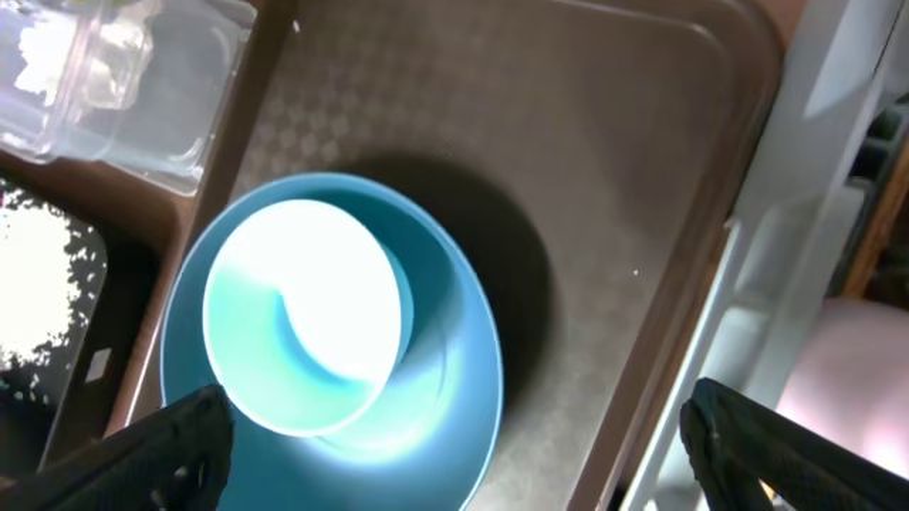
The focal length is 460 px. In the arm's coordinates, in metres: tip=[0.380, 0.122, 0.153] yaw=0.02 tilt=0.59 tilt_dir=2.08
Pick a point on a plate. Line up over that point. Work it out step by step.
Plate: at (442, 413)
Spot straight below the gripper: (541, 344)
Gap right in the picture ~ -0.055 m
Gap up in the picture ~ -0.040 m
Picture right, in the arm's axes = (cos(yaw), sin(yaw)) = (cos(0.02), sin(0.02)) = (1.000, 0.020)
Picture up, in the arm's axes = (-sin(yaw), cos(yaw)) = (-0.020, 1.000)
Move = gap right * picture right + gap up * picture up = -0.055 * (1.000, 0.020) + (-0.040) * (-0.020, 1.000) = (-0.054, -0.041) m
New position = tip + move = (0.380, 0.122) + (-0.054, -0.041) = (0.326, 0.081) m
Distance to move = sqrt((-0.054)**2 + (-0.041)**2) = 0.068 m
Lined up before moving (within 0.02 m)? 0.068 >= 0.02, so no
